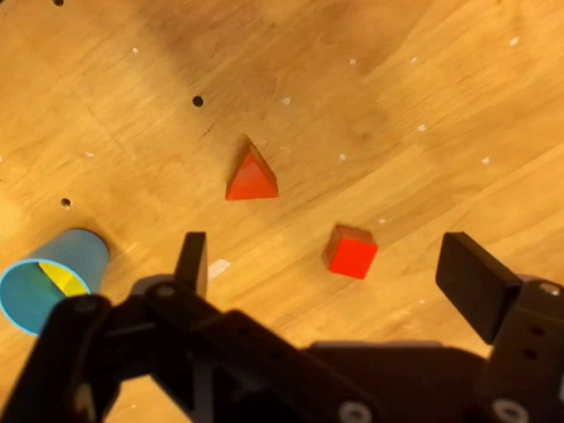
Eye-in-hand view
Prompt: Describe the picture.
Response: A black gripper is over a wooden surface with a red triangular block, a red squarish block, and a blue cup on its side with something yellow inside.

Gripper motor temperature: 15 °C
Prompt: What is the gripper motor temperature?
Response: 15 °C

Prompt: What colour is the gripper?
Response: Black

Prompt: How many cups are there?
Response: There is one cup.

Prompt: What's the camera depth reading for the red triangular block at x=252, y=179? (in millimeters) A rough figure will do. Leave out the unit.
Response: 380

